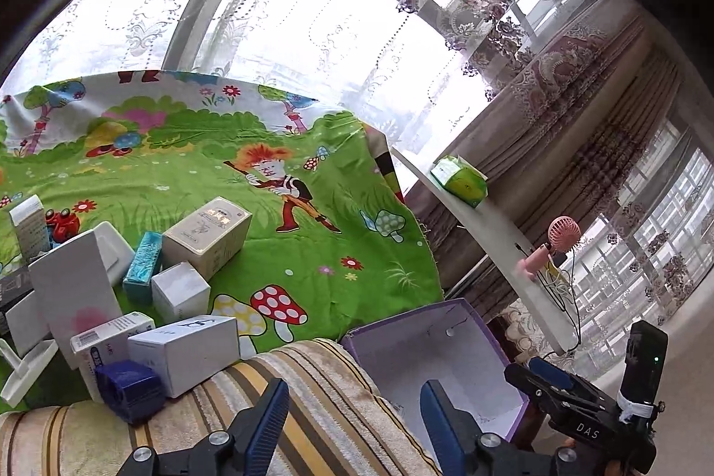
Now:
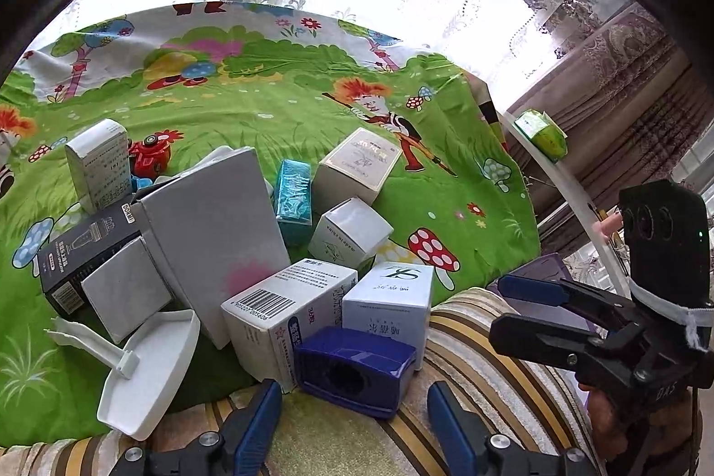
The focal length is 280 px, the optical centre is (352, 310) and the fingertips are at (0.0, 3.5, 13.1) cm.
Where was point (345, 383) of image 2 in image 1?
[115, 397]
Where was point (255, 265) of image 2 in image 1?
[94, 314]
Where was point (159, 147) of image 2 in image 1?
[69, 219]
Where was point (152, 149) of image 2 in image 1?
[65, 220]
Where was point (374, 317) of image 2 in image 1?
[144, 353]
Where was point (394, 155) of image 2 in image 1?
[239, 219]
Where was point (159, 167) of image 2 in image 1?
[69, 235]
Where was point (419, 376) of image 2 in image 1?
[177, 402]
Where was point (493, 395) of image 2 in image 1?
[229, 423]
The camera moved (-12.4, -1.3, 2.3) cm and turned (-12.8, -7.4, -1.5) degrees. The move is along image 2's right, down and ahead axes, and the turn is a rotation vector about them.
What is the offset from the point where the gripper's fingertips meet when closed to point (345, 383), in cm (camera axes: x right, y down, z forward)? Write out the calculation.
Match in image 1: (115, 397)
Lens distortion: too large to triangulate
Depth by eye ≈ 11.8 cm
Right of the camera = (x - centre x) · depth / focal length = (345 - 352) · 11.8 / 280 = -0.3 cm
Down from the camera = (y - centre y) · depth / focal length = (383 - 310) · 11.8 / 280 = 3.1 cm
From the fingertips = (right, down, depth) - fingertips = (-0.3, 3.1, 11.8) - (0.0, 3.5, 13.1) = (-0.3, -0.4, -1.3) cm
Between the fingers? yes
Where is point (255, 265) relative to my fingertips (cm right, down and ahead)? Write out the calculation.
Match in image 1: (94, 314)
Lens distortion: too large to triangulate
Depth by eye ≈ 14.2 cm
Right of the camera ≈ -5.2 cm
Down from the camera ≈ -2.4 cm
From the fingertips = (right, down, depth) - fingertips = (-5.2, -2.4, 14.2) - (0.0, 3.5, 13.1) = (-5.2, -5.9, 1.1) cm
Between the fingers? no
